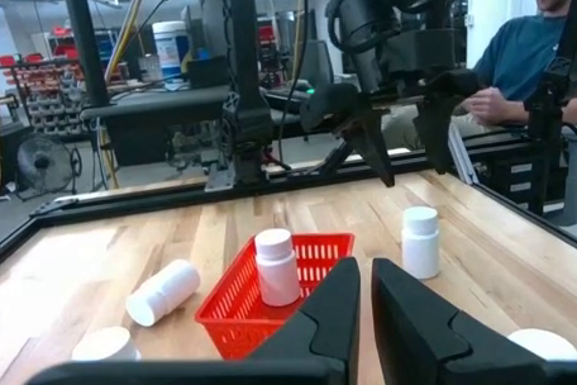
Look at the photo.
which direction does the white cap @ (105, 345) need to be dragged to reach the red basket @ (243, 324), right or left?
right
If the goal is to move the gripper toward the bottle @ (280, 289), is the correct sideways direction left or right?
left
